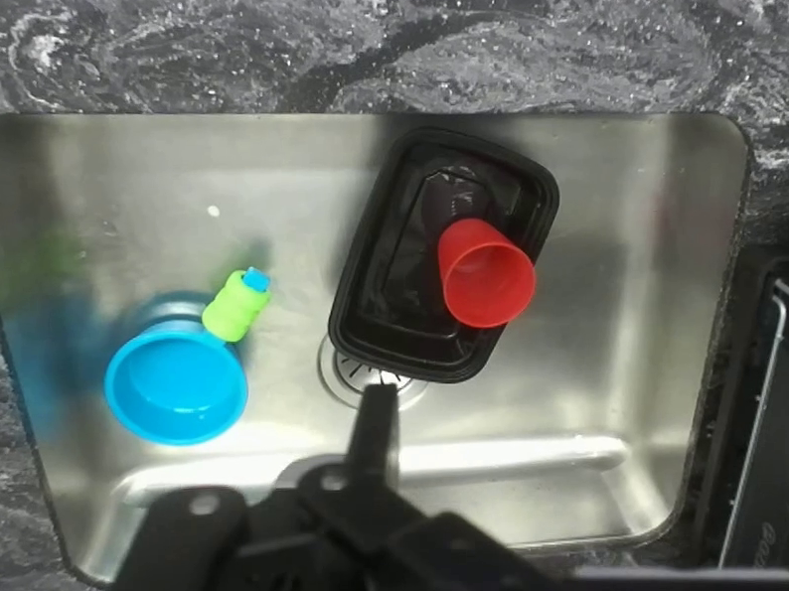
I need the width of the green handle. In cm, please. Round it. That'd be about 4 cm.
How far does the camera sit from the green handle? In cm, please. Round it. Roughly 63 cm.
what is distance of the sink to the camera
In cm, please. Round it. Estimated at 76 cm.
